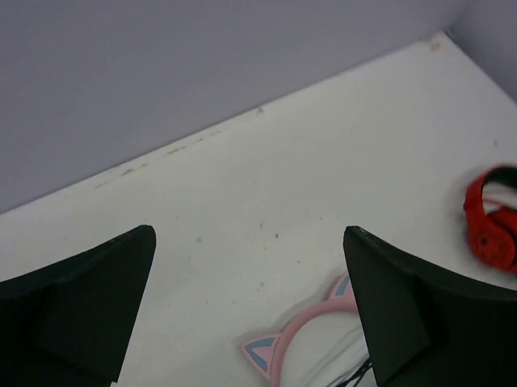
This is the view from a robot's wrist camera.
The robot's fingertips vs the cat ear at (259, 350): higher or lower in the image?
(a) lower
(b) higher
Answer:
b
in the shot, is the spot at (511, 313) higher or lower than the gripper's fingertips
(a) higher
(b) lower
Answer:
b
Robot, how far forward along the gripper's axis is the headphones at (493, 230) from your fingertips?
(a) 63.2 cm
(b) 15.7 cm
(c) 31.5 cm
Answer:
b
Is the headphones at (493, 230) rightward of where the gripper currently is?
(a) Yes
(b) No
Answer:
a
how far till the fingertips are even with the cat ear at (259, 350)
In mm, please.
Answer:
19 mm.
